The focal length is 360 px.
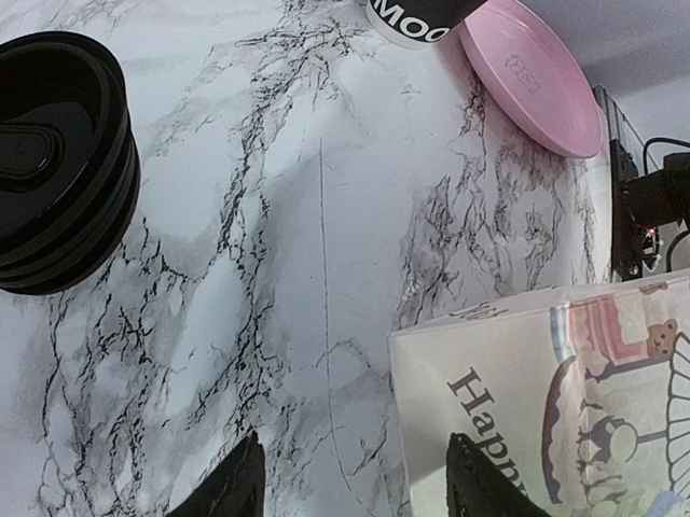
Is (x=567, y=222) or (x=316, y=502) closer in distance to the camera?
(x=316, y=502)

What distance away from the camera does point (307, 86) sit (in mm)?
195

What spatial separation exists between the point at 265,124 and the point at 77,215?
0.385 ft

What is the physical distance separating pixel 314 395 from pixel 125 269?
0.104 metres

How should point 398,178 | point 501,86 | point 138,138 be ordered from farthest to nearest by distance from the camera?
point 501,86 > point 398,178 > point 138,138

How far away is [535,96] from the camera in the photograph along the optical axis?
29.4 centimetres

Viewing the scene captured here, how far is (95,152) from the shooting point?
0.280ft

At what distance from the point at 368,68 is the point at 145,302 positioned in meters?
0.194

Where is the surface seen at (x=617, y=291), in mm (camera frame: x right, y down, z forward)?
(70, 7, 78)

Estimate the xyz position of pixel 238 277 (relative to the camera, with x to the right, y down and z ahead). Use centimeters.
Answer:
(-5.1, 0.5, 16.0)

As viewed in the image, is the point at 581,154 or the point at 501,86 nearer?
the point at 501,86

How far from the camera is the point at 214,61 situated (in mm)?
173

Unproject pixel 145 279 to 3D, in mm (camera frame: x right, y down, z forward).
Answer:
(-91, 6, 142)

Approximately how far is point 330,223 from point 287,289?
41mm

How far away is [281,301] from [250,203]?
4.9cm

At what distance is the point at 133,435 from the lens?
0.126 meters

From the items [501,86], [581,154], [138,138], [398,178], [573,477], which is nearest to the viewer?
[573,477]

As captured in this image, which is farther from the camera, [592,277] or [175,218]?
[592,277]

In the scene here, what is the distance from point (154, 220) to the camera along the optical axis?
0.487 ft

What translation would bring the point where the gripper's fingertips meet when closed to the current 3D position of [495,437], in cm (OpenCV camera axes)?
(4.0, -0.4, -0.1)

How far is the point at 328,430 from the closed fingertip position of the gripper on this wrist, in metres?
0.076

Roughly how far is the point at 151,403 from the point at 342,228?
12.5cm

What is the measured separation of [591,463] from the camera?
0.247 feet

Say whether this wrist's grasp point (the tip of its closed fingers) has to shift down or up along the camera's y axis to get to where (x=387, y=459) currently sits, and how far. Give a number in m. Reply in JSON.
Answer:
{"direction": "down", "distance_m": 0.048}

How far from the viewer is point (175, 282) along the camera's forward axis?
14.8 cm

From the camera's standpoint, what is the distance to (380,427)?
17.4 centimetres

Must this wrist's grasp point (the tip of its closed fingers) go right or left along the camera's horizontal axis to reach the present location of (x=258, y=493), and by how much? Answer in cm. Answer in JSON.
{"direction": "left", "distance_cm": 2.7}
